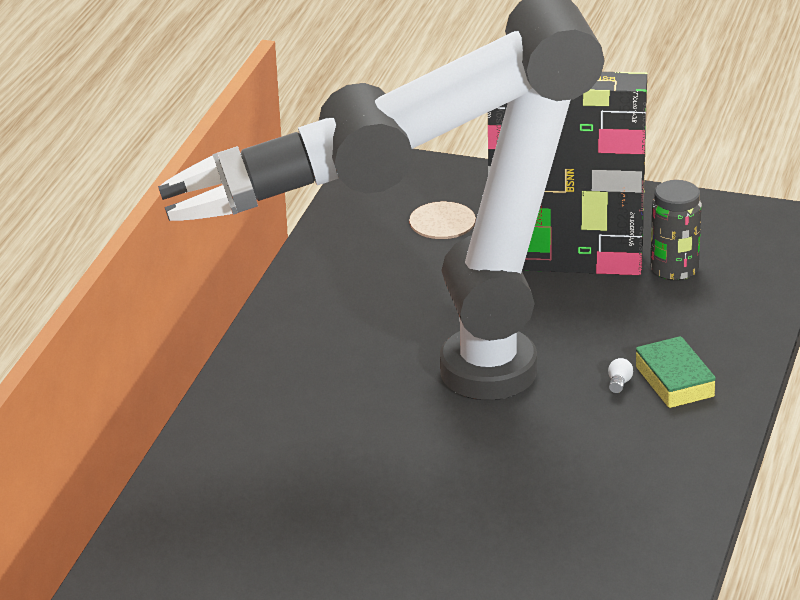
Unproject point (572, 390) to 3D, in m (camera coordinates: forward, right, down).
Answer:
(3.081, 0.212, 0.111)

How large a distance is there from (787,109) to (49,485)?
2262mm

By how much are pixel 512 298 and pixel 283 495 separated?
36.2cm

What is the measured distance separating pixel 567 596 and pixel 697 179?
200.7 centimetres

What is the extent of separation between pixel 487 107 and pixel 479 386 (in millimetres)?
374

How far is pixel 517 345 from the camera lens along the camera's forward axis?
3103 millimetres

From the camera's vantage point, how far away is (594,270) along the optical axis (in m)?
3.292

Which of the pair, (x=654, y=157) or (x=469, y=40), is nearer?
(x=654, y=157)

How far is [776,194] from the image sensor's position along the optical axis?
4.605 meters

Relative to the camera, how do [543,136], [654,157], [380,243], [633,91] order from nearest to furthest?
[543,136]
[633,91]
[380,243]
[654,157]

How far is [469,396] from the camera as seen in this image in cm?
306.8

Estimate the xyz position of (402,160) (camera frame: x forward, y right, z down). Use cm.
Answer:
(286.6, 0.3, -15.9)

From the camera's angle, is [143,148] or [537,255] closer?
[537,255]

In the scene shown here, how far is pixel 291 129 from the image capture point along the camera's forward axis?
15.935ft

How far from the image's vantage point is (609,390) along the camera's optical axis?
307.8 centimetres

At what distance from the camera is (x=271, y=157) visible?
112.60 inches

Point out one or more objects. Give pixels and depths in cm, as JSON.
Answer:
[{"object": "bulb", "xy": [619, 374], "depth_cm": 306.5}, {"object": "jar", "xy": [675, 230], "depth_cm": 322.5}]

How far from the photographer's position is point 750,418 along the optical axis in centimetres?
302.2
